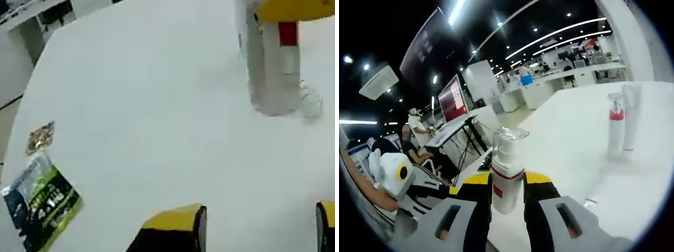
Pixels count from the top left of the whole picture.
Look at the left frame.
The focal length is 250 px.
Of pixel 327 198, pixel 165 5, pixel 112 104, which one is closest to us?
pixel 327 198

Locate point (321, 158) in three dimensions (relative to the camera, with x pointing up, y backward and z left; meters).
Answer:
(-0.039, -0.216, -0.156)

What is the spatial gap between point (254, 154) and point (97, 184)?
0.632 ft

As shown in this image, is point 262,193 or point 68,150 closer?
point 262,193

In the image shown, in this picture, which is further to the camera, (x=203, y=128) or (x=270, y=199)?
(x=203, y=128)

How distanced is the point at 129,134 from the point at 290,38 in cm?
25.6

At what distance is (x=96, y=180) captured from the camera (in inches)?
11.69

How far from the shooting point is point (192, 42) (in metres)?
0.493

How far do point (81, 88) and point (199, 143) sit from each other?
1.011ft

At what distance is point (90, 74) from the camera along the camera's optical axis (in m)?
0.514

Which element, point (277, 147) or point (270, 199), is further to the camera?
point (277, 147)

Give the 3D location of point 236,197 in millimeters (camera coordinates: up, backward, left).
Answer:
(-70, -225, -63)

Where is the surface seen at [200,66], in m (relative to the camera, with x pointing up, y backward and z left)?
(0.102, -0.412, -0.055)

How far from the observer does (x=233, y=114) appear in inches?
11.96

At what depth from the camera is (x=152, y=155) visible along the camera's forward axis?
298 millimetres

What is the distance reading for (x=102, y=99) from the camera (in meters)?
0.426

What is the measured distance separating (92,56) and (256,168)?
50.3cm

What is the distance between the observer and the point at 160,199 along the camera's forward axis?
0.825 feet

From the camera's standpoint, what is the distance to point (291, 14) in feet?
0.344

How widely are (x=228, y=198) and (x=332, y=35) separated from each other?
0.396 meters

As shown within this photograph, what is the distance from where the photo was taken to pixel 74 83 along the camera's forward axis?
508 millimetres

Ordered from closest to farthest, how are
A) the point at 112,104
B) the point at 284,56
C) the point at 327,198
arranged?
the point at 284,56 < the point at 327,198 < the point at 112,104

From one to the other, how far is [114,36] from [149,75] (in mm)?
292
